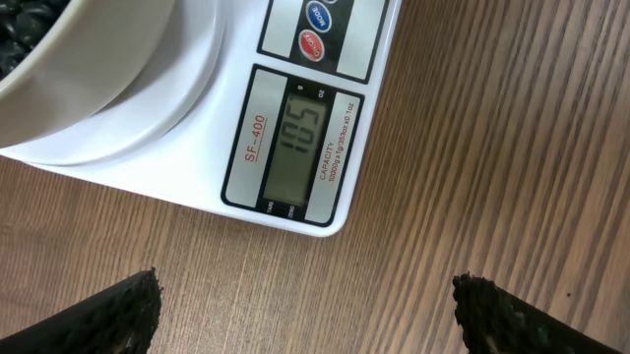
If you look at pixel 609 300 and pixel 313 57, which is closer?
pixel 313 57

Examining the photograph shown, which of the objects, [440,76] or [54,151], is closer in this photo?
[54,151]

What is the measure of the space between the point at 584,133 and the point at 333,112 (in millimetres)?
139

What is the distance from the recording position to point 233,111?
150 millimetres

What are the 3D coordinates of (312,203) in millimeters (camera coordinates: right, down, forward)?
(-2, 12, 156)

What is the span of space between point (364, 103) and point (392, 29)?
3.9 cm

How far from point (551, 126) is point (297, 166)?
0.459 ft

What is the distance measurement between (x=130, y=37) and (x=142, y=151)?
7.1 centimetres

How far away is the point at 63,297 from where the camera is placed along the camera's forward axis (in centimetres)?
17.5

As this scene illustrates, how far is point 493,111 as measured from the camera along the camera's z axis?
0.172 metres

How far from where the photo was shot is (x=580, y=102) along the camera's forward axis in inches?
6.76

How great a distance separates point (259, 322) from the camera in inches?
6.93

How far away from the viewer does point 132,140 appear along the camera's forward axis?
5.47 inches

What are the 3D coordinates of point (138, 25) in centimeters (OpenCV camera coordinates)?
(-5.0, -4.3, 8.8)

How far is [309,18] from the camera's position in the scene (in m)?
0.151

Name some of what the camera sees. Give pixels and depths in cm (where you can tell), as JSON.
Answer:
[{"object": "red button", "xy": [314, 43], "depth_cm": 15.2}, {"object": "blue button", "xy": [322, 12]}]

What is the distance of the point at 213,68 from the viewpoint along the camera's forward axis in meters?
0.147
